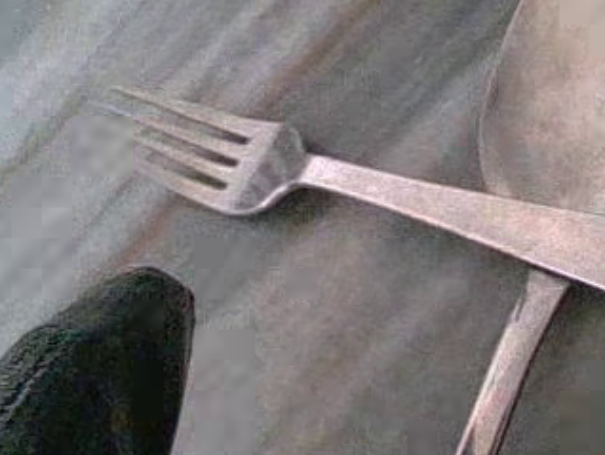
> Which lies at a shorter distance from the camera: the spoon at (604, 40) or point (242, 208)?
The spoon at (604, 40).
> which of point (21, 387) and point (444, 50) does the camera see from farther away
Point (444, 50).
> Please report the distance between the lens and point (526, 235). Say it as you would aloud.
Twelve centimetres.
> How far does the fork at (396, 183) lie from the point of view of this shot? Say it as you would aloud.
Fourteen centimetres.
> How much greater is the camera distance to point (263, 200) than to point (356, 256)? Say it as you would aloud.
Two centimetres.
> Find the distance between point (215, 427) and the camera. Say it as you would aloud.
Fourteen centimetres.
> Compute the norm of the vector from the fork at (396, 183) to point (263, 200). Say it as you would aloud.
Three centimetres.
